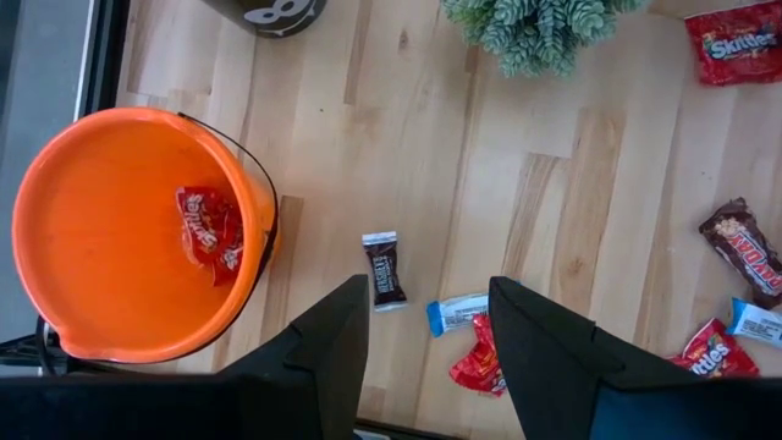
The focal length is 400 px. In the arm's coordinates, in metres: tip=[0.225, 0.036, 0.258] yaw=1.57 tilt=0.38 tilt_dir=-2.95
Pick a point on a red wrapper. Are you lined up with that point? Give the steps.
Red wrapper: at (734, 36)
Where the gripper would land: (428, 249)
Gap right in the picture ≈ 0.272 m
Gap up in the picture ≈ 0.186 m
Picture right, in the arm's axes = (cos(yaw), sin(yaw)) = (cos(1.57), sin(1.57)) = (0.001, 1.000)
Picture up, in the arm's axes = (-sin(yaw), cos(yaw)) = (-1.000, 0.001)
Move = gap right × picture right + gap up × picture up = 0.272 × (0.001, 1.000) + 0.186 × (-1.000, 0.001) = (-0.186, 0.272) m
New position = tip + move = (0.225, 0.036) + (-0.186, 0.272) = (0.039, 0.308) m
Distance to move = √((-0.186)² + 0.272²) = 0.330 m
Lined up (within 0.02 m)? 0.330 ≥ 0.02, so no
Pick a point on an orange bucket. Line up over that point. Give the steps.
Orange bucket: at (128, 301)
Where the gripper would land: (428, 249)
Gap right in the picture ≈ -0.230 m
Gap up in the picture ≈ -0.035 m
Picture right, in the arm's axes = (cos(yaw), sin(yaw)) = (cos(1.57), sin(1.57)) = (0.001, 1.000)
Picture up, in the arm's axes = (-sin(yaw), cos(yaw)) = (-1.000, 0.001)
Move = gap right × picture right + gap up × picture up = -0.230 × (0.001, 1.000) + (-0.035) × (-1.000, 0.001) = (0.035, -0.230) m
New position = tip + move = (0.225, 0.036) + (0.035, -0.230) = (0.260, -0.194) m
Distance to move = √(0.035² + (-0.230)²) = 0.233 m
Lined up to begin with (within 0.02 m)? 0.233 ≥ 0.02, so no
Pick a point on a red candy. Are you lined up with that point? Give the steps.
Red candy: at (477, 373)
Where the gripper would land: (428, 249)
Gap right in the picture ≈ 0.043 m
Gap up in the picture ≈ -0.112 m
Picture right, in the arm's axes = (cos(yaw), sin(yaw)) = (cos(1.57), sin(1.57)) = (0.001, 1.000)
Picture up, in the arm's axes = (-sin(yaw), cos(yaw)) = (-1.000, 0.001)
Move = gap right × picture right + gap up × picture up = 0.043 × (0.001, 1.000) + (-0.112) × (-1.000, 0.001) = (0.112, 0.043) m
New position = tip + move = (0.225, 0.036) + (0.112, 0.043) = (0.337, 0.079) m
Distance to move = √(0.112² + 0.043²) = 0.120 m
Lined up (within 0.02 m)? 0.120 ≥ 0.02, so no
